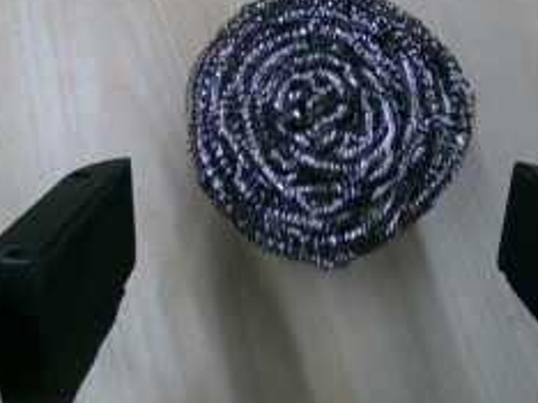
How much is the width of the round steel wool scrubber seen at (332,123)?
0.053 m
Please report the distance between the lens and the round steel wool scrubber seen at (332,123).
0.094 m
